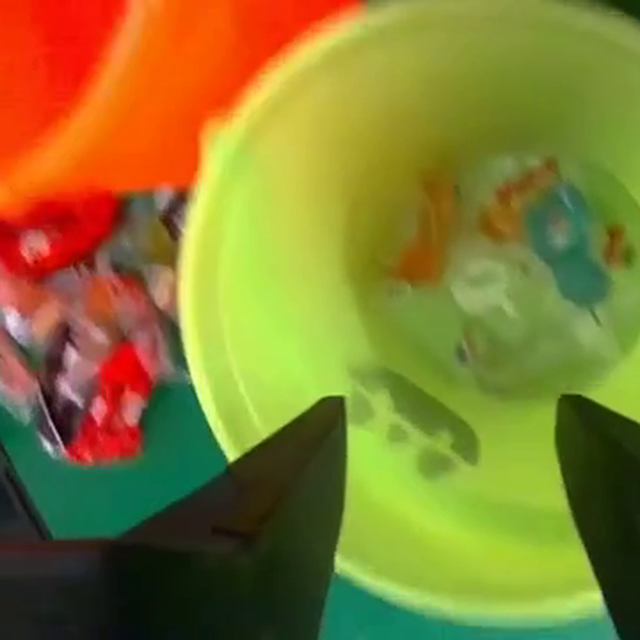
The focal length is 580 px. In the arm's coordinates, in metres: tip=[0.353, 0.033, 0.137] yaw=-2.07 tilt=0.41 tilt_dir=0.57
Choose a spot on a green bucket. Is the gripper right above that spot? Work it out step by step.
Green bucket: pixel (504, 283)
Where the gripper would land: (544, 322)
Offset right in the image ≈ -0.017 m
Offset up in the image ≈ 0.014 m
Image right, in the arm's axes = (cos(yaw), sin(yaw)) = (cos(-2.07), sin(-2.07)) = (-0.479, -0.878)
Image up, in the arm's axes = (-sin(yaw), cos(yaw)) = (0.878, -0.479)
Move = offset right · image right + offset up · image up = -0.017 · (-0.479, -0.878) + 0.014 · (0.878, -0.479) = (0.020, 0.008) m
New position = tip + move = (0.353, 0.033) + (0.020, 0.008) = (0.373, 0.041) m
Distance to move = √(0.020² + 0.008²) = 0.022 m
Lined up (within 0.02 m)? 0.022 ≥ 0.02, so no
